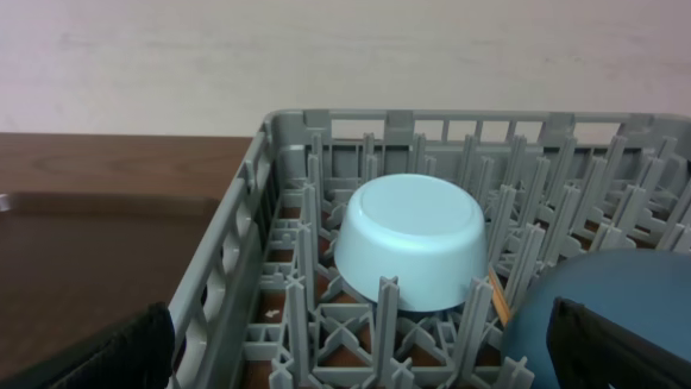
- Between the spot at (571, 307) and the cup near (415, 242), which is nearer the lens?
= spot at (571, 307)
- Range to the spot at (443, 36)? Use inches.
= 21.0
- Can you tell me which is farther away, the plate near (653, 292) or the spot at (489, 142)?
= spot at (489, 142)
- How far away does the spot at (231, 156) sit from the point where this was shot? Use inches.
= 22.0
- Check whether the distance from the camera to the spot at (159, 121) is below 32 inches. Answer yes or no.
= Yes
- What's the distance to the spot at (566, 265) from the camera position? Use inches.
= 9.4
